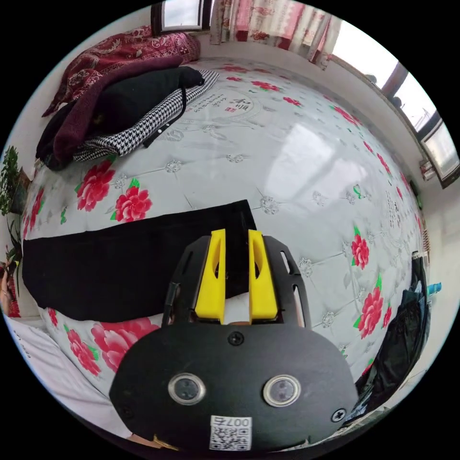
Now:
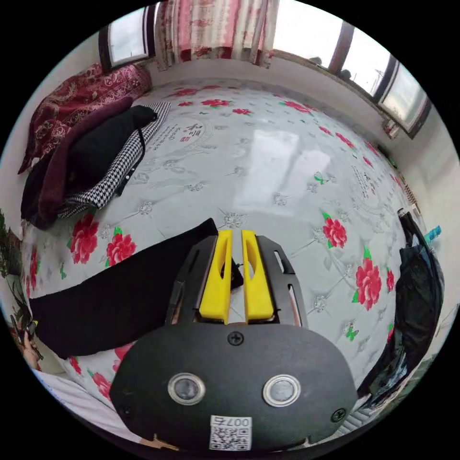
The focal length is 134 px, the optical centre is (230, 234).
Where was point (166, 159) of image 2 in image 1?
[206, 123]
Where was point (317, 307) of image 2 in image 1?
[325, 323]
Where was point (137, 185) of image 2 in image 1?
[169, 141]
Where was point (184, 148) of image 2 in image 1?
[228, 118]
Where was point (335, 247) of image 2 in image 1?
[357, 267]
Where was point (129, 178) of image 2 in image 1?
[161, 132]
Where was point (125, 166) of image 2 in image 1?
[160, 119]
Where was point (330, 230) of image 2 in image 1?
[357, 248]
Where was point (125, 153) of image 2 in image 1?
[163, 107]
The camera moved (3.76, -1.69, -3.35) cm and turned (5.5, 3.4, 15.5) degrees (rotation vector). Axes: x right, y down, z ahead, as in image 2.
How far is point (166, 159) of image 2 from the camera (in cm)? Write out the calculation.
Same point in image 1: (206, 123)
Lens distortion: too large to triangulate
Depth by eye ≈ 35.1 cm
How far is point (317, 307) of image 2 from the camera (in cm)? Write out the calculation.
Same point in image 1: (325, 323)
Lens distortion: too large to triangulate
Depth by eye ≈ 22.8 cm
